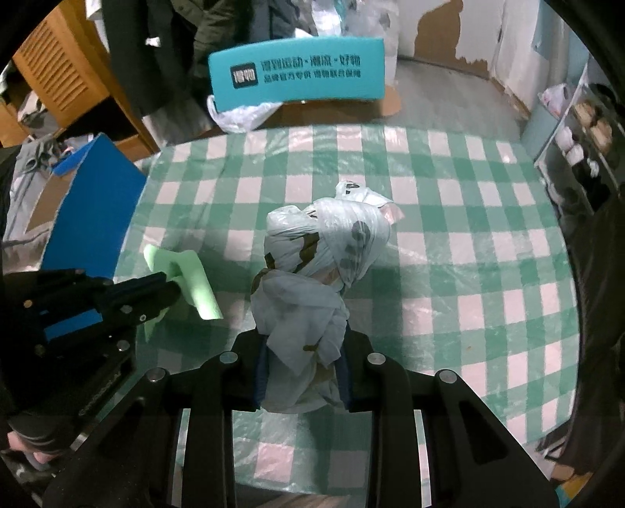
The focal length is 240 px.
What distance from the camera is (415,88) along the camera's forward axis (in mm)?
894

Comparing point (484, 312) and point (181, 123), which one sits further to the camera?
point (181, 123)

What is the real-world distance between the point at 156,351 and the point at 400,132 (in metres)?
0.382

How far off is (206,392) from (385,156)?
28.5cm

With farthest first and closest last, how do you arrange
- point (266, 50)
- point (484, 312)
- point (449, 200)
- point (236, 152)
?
point (266, 50) → point (236, 152) → point (449, 200) → point (484, 312)

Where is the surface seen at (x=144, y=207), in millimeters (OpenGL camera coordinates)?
(-210, 60, -267)

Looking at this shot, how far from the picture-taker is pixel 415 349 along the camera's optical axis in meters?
0.188

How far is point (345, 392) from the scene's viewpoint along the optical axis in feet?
0.224

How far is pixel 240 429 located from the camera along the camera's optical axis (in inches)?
6.58

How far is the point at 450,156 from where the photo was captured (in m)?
0.248

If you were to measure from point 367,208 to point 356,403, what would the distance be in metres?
0.086

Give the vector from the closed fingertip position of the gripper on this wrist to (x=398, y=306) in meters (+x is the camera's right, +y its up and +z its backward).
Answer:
(0.087, -0.014, -0.078)

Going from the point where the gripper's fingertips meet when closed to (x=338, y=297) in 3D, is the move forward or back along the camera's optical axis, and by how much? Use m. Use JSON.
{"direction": "back", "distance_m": 0.034}

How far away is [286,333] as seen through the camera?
0.286 feet

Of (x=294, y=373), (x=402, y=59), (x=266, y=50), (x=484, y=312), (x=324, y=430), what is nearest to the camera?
(x=294, y=373)

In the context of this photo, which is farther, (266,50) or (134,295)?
(266,50)

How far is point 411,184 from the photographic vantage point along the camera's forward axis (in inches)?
9.81

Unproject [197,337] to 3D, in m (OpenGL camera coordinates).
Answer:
(-0.104, -0.084, -0.212)

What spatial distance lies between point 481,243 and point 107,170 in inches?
17.86

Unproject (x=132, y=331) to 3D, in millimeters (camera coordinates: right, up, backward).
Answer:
(-92, -43, -101)

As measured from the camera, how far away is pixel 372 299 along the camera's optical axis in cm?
21.4

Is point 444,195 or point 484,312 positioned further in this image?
point 444,195

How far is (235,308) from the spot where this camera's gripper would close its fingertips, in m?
0.117

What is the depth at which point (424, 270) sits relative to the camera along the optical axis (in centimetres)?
21.6

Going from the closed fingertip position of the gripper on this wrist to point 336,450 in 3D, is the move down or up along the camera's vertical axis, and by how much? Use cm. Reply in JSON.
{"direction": "down", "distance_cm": 12.5}

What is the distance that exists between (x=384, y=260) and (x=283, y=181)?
0.143 meters

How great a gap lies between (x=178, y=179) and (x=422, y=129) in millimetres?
331
